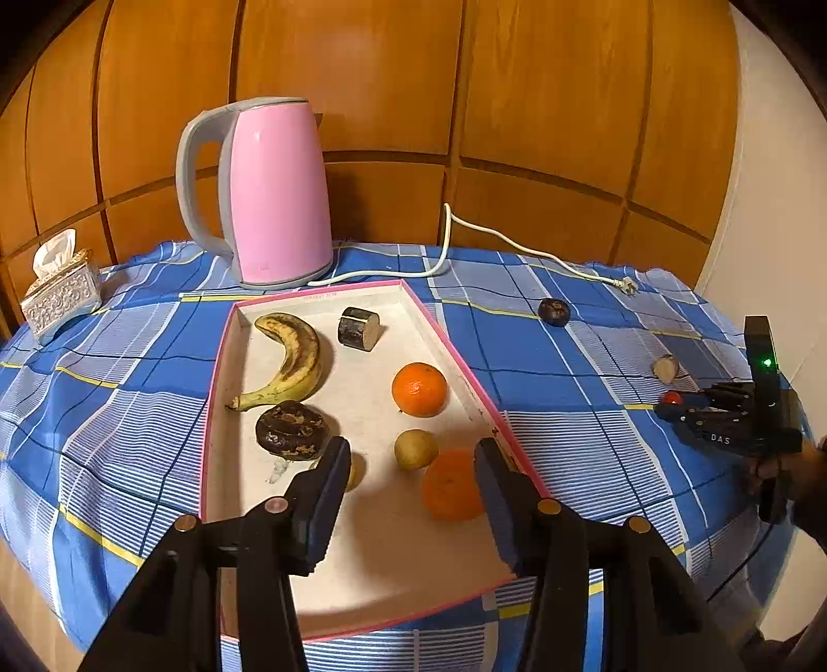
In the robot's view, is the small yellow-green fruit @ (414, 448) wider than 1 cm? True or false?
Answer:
true
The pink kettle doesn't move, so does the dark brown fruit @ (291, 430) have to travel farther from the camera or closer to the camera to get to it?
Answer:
farther
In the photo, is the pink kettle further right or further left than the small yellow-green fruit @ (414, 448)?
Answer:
left
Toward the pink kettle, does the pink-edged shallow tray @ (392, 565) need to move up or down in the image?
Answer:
up
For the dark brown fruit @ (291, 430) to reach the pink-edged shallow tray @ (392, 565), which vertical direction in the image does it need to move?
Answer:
down
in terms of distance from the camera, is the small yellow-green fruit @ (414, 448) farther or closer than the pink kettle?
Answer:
closer
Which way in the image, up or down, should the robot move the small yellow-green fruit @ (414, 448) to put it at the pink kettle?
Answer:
up
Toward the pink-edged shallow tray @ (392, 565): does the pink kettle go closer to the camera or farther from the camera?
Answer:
closer
